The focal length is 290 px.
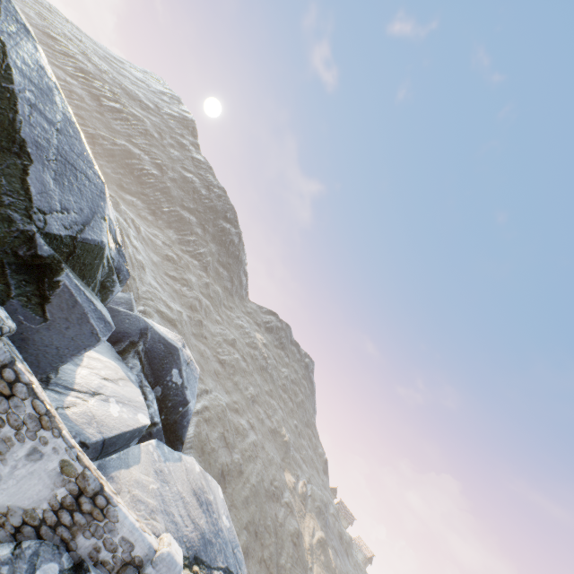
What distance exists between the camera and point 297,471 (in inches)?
2327

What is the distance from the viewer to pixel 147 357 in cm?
1501

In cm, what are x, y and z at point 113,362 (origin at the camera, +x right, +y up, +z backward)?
(-743, -324, -1228)

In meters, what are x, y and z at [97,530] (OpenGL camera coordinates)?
(-3.91, -5.02, -5.92)

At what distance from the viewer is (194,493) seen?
11.8 m

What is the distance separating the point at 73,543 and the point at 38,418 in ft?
8.52

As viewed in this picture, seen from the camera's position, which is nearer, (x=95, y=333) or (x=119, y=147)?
(x=95, y=333)

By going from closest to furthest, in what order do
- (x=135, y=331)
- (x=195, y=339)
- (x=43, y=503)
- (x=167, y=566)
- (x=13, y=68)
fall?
(x=43, y=503), (x=167, y=566), (x=13, y=68), (x=135, y=331), (x=195, y=339)

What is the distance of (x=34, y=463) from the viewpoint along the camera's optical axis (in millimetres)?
5711

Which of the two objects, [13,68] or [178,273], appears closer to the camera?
[13,68]

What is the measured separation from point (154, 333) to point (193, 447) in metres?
18.6

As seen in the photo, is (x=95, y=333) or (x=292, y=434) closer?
(x=95, y=333)

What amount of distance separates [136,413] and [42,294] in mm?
5284

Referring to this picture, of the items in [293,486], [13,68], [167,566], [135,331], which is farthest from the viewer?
[293,486]

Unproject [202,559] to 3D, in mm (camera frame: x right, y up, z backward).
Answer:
(-3004, -9647, -10172)

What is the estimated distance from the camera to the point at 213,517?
40.5ft

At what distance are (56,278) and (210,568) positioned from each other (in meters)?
11.4

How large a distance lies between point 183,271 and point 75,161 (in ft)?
171

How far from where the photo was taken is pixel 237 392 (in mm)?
52469

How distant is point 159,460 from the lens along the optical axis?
1079 centimetres

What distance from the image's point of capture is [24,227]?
735 centimetres

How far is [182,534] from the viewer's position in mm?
9750

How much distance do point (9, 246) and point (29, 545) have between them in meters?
6.59
